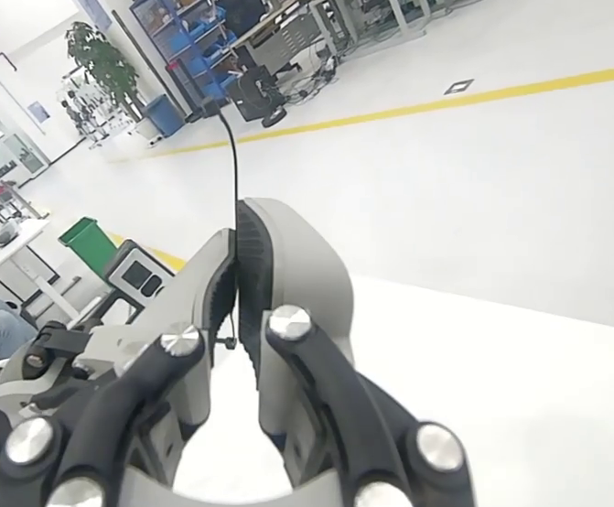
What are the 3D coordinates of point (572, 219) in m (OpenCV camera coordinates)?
(0.781, -0.115, 1.409)

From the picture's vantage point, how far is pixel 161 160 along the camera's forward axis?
431.7 cm

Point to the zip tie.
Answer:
[235,165]

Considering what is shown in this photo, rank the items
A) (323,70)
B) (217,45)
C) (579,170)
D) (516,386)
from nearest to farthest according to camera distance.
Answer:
1. (516,386)
2. (579,170)
3. (323,70)
4. (217,45)

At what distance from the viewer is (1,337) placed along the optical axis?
1.764 m

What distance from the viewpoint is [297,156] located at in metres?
2.747

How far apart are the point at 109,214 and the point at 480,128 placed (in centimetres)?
321.6

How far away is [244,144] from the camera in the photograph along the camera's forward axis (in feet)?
11.319

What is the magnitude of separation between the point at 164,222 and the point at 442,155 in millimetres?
1951

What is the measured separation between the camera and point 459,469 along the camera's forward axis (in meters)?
0.073

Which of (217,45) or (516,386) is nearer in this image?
(516,386)

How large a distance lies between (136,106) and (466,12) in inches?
148.60

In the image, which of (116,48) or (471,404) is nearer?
(471,404)

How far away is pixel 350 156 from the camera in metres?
2.399

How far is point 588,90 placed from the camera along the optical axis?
72.02 inches

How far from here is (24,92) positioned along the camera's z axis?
517.0 centimetres

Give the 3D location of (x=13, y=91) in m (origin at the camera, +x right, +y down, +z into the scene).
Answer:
(-4.263, -2.359, 5.074)

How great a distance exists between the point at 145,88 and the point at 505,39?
404.0 centimetres
